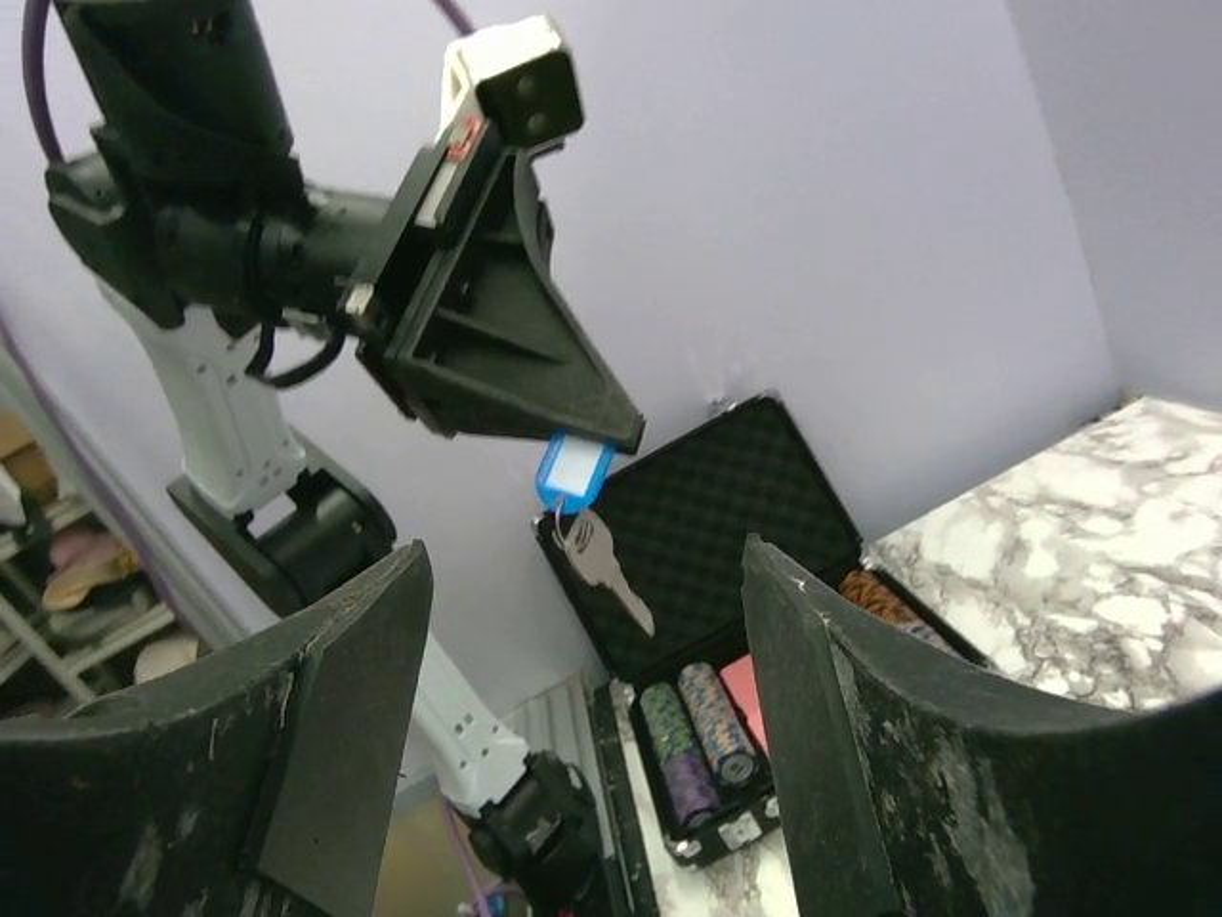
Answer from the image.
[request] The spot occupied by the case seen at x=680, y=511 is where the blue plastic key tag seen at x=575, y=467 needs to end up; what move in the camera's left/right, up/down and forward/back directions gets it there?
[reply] 82 mm to the right, 50 mm down and 549 mm forward.
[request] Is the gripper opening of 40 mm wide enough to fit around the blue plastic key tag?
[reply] Yes.
